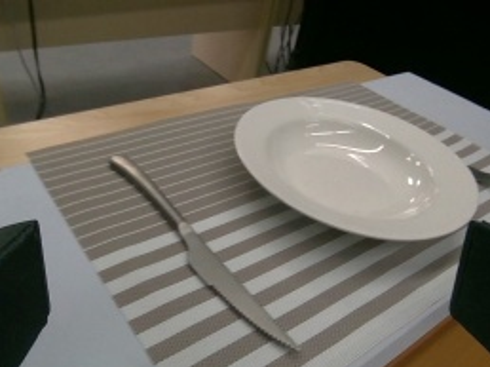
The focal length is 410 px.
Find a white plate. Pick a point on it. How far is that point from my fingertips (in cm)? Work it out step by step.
Where the fingertips would meet: at (241, 235), depth: about 11.2 cm
White plate: at (348, 164), depth: about 41.0 cm
Ahead = object depth - fingertip depth = 41.0 - 11.2 = 29.8 cm
Right of the fingertips: about 13.3 cm
Down from the fingertips: about -6.6 cm
Distance = sqrt(ahead^2 + right^2 + down^2) = sqrt(29.8^2 + 13.3^2 + (-6.6)^2) = 33.3 cm
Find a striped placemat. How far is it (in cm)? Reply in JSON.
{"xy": [346, 288], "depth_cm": 29.8}
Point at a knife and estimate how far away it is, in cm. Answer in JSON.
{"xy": [206, 263], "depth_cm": 29.8}
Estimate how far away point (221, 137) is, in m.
0.430
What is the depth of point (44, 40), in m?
1.357
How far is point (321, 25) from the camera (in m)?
1.508
